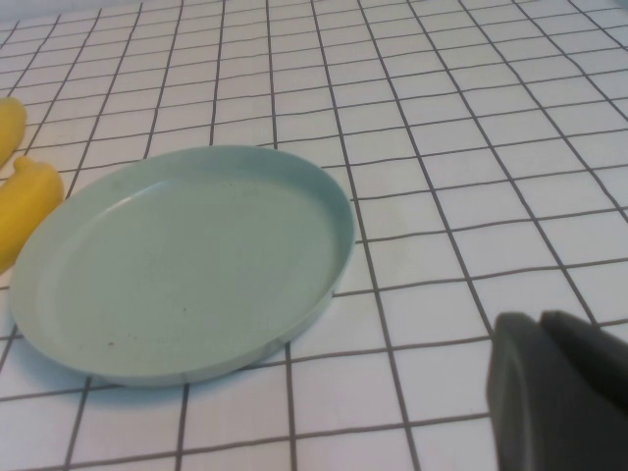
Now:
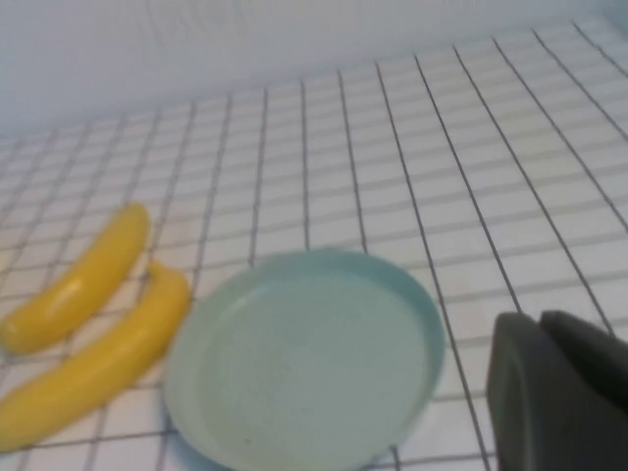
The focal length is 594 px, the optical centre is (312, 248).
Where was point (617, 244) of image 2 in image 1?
[550, 150]
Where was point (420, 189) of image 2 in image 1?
[343, 98]
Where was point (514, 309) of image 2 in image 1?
[435, 210]
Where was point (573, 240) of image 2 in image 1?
[504, 146]
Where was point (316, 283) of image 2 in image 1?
[215, 182]
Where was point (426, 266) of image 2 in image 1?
[342, 166]
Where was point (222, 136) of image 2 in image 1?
[128, 43]
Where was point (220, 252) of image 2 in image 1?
[107, 153]
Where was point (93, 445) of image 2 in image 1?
out of view
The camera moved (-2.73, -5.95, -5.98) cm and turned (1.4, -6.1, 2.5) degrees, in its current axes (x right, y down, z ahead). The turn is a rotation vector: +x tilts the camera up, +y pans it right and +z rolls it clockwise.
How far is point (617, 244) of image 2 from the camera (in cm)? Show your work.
Match in image 1: (550, 150)
Lens distortion: small
Corrected for the turn = (550, 150) rotated by (-1.4, 6.1, -2.5) degrees = (621, 148)
Parallax in y = 148 − 244 = -96 px
Pixels from centre = 148 − 248 = -100 px
Depth = (focal length × move down − pixels from centre × move ahead) ÷ parallax = (594 × (-5.95) − (-100) × (-5.98)) ÷ (-96) = (-3534.3 − 598) ÷ (-96) = -4132.3 ÷ (-96) = 43.0 cm
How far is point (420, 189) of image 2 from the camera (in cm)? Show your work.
Match in image 1: (343, 98)
Lens distortion: small
Corrected for the turn = (343, 98) rotated by (-1.4, 6.1, -2.5) degrees = (400, 109)
Parallax in y = 109 − 189 = -80 px
Pixels from centre = 109 − 248 = -139 px
Depth = (focal length × move down − pixels from centre × move ahead) ÷ parallax = (594 × (-5.95) − (-139) × (-5.98)) ÷ (-80) = (-3534.3 − 831.22) ÷ (-80) = -4365.52 ÷ (-80) = 54.6 cm
